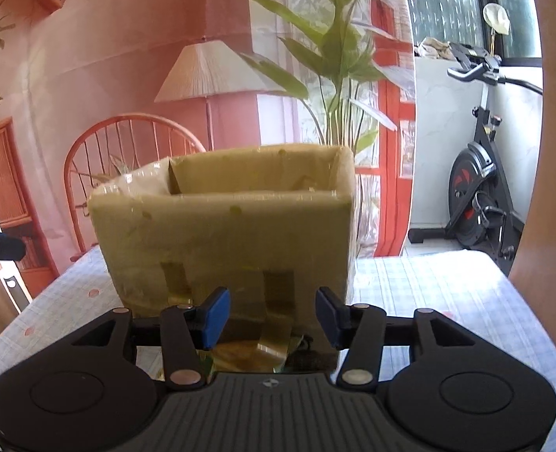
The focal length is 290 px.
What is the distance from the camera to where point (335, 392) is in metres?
0.05

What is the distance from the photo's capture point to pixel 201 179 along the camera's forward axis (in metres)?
0.46

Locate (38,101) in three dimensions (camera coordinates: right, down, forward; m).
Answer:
(-0.595, -0.308, 0.494)

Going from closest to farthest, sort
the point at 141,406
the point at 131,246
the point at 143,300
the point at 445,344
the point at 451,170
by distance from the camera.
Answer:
the point at 141,406 → the point at 445,344 → the point at 131,246 → the point at 143,300 → the point at 451,170

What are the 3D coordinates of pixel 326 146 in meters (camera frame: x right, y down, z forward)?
(0.068, -0.111, 0.399)

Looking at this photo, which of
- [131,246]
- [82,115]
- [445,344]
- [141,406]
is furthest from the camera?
[82,115]

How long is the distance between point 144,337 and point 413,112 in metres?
0.73

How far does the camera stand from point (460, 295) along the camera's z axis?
1.309 feet

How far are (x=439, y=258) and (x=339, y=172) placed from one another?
1.142 feet

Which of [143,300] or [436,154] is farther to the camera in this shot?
[436,154]

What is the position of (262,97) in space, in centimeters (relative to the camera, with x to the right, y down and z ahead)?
(-3.2, -27.4, 58.5)

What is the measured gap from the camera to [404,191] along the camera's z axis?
711 mm

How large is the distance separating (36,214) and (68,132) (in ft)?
0.86

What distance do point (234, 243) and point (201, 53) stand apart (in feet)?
1.57

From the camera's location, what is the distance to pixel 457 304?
1.248 ft

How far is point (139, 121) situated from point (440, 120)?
1.50 metres

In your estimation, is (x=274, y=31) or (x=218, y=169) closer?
(x=218, y=169)

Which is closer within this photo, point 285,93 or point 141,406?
point 141,406

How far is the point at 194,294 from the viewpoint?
0.30 metres

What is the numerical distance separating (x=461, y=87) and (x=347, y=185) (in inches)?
62.27

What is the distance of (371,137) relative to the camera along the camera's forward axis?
63.9 centimetres

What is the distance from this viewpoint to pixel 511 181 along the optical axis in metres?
1.06

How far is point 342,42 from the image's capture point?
0.54 meters
